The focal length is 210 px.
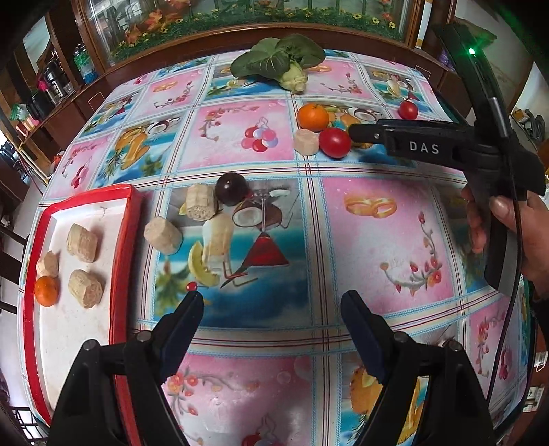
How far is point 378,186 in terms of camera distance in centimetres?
17.8

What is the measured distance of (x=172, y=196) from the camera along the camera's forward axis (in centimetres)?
18.2

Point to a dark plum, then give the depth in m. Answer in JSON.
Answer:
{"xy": [232, 189], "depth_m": 0.158}

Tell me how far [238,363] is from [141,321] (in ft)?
0.28

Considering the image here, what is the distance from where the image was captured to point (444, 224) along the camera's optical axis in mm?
162

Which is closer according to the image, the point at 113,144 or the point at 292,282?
the point at 292,282

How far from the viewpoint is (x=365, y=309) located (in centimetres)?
8.8

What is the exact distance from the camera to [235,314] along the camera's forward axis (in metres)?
0.14

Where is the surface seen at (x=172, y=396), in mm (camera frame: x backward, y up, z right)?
(-112, -121, -75)

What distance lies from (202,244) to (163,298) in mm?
54

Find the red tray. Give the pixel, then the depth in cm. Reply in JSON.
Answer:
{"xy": [125, 237], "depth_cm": 13.7}

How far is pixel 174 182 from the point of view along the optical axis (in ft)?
0.62

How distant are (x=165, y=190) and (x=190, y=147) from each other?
6.1cm

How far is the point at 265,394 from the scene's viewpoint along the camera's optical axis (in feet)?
0.38

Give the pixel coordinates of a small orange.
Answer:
[46,291]

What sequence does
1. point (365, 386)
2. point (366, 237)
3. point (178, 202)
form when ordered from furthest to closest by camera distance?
point (178, 202) > point (366, 237) > point (365, 386)

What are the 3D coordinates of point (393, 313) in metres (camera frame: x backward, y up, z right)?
(-0.134, -0.059, 0.093)

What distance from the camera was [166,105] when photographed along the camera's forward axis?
260 mm

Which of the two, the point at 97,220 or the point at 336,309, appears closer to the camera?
the point at 336,309

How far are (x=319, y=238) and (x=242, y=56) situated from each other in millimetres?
287
